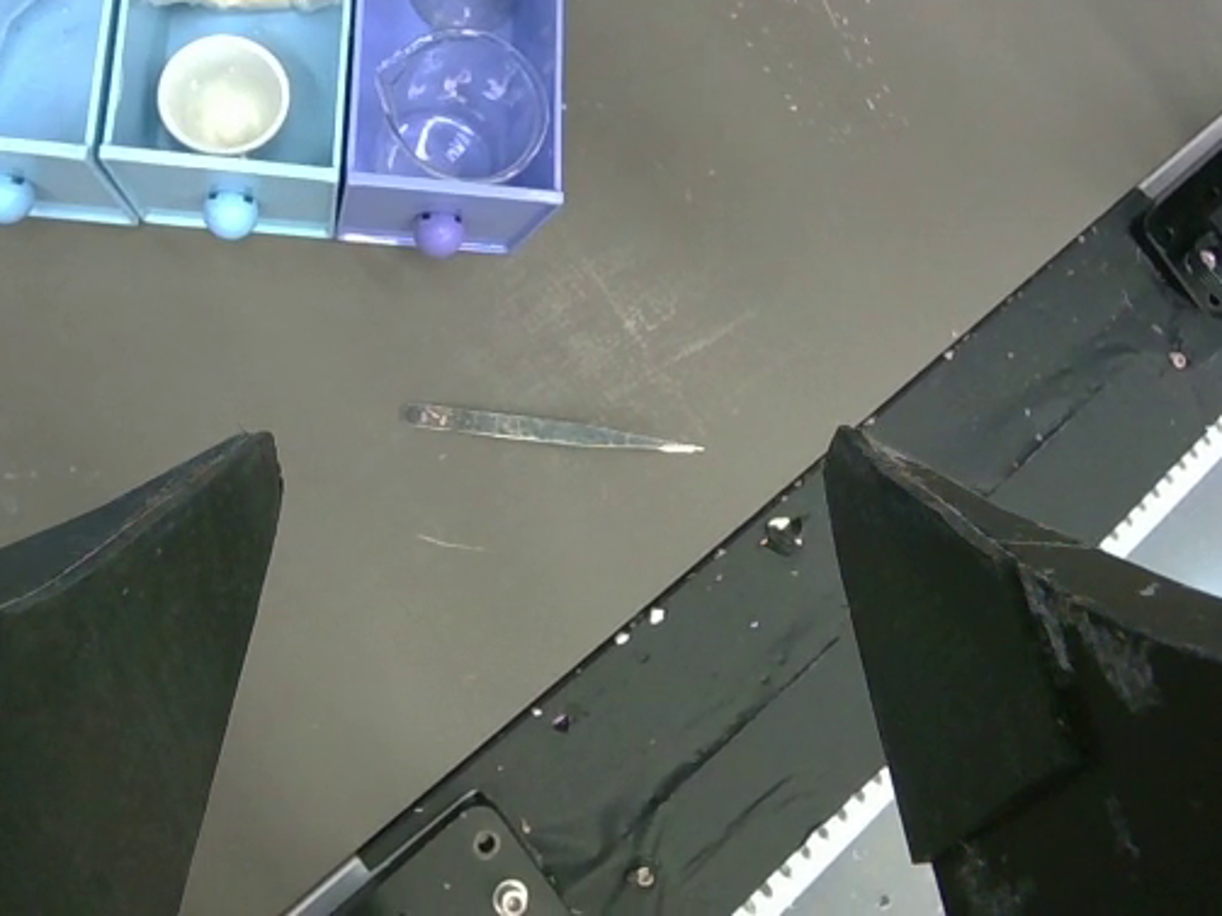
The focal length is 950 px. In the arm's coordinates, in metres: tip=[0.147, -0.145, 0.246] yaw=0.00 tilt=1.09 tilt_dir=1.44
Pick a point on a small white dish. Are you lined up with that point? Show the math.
Small white dish: pixel (224, 91)
Going straight down, the gripper lands at: (412, 500)
Offset right in the picture ≈ -0.076 m
Offset up in the picture ≈ 0.146 m
Picture right, in the arm's axes = (cos(yaw), sin(yaw)) = (cos(0.00), sin(0.00)) = (1.000, 0.000)
Picture up, in the arm's axes = (-sin(yaw), cos(yaw)) = (0.000, 1.000)
Move = offset right × picture right + offset up × picture up = -0.076 × (1.000, 0.000) + 0.146 × (0.000, 1.000) = (-0.076, 0.146) m
Target = tip + move = (0.147, -0.145) + (-0.076, 0.146) = (0.071, 0.001) m
Length of the move = √((-0.076)² + 0.146²) = 0.165 m
Lined up (within 0.02 m)? 0.165 ≥ 0.02, so no
